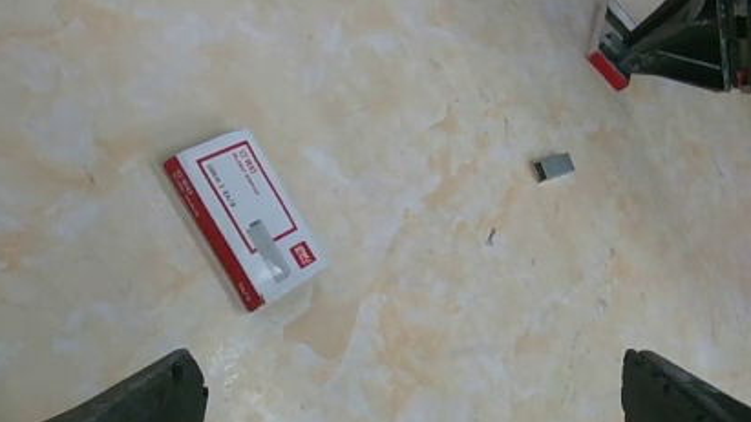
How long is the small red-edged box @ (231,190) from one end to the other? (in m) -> 0.067 metres.
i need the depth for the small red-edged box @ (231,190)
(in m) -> 0.286 metres.
